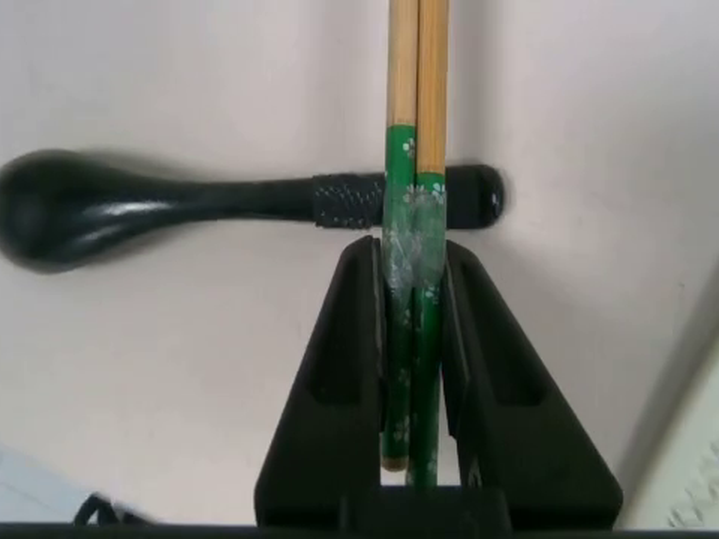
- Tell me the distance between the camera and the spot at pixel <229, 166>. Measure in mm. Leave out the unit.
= 162
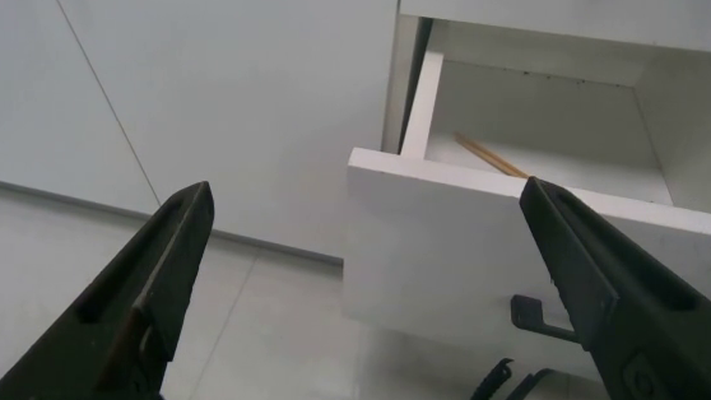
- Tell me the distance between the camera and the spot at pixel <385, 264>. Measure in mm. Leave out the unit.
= 314
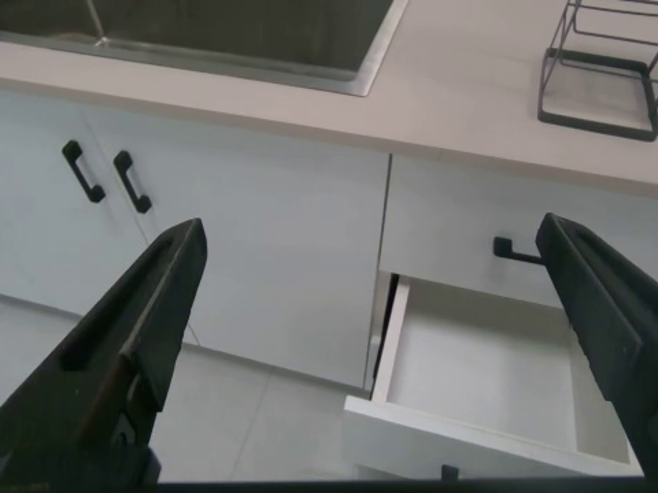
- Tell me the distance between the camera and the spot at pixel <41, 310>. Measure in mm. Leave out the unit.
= 1132
